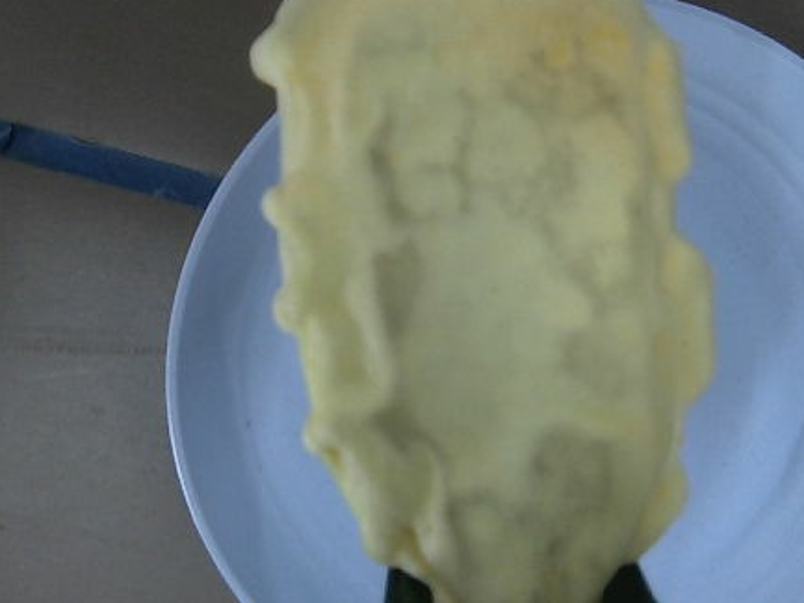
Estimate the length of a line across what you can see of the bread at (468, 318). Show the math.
True span ~ 6.2 cm
Opposite edges: (297, 340), (710, 289)
Span in the image = sqrt((710 - 297)**2 + (340 - 289)**2) = 416 px
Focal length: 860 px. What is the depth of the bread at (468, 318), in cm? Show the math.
Distance from the camera = focal length * true span / span in the image = 860 * 6.2 / 416 = 12.8 cm
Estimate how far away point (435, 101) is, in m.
0.12
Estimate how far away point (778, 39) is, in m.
0.23
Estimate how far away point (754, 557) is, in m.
0.24
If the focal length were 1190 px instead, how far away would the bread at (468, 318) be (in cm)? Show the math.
Distance from the camera = focal length * true span / span in the image = 1190 * 6.2 / 416 = 17.7 cm
